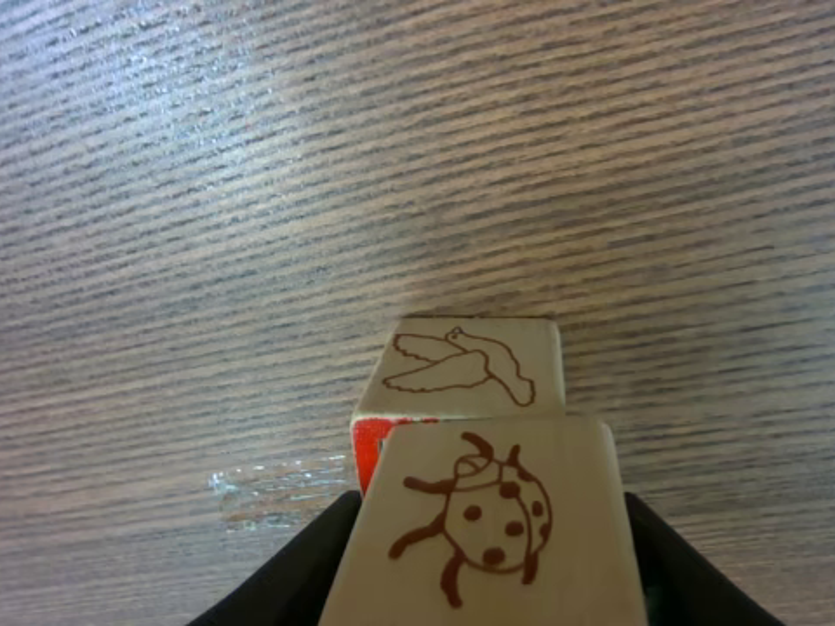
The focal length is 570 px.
Question: What's the planar correction from the current tool axis to the bird cube at x=467, y=367?
Answer: Left 0.4 centimetres, then up 2.6 centimetres

Question: whats the distance gripper tips -> the ladybug drawing at x=493, y=522
Answer: 3.2 centimetres

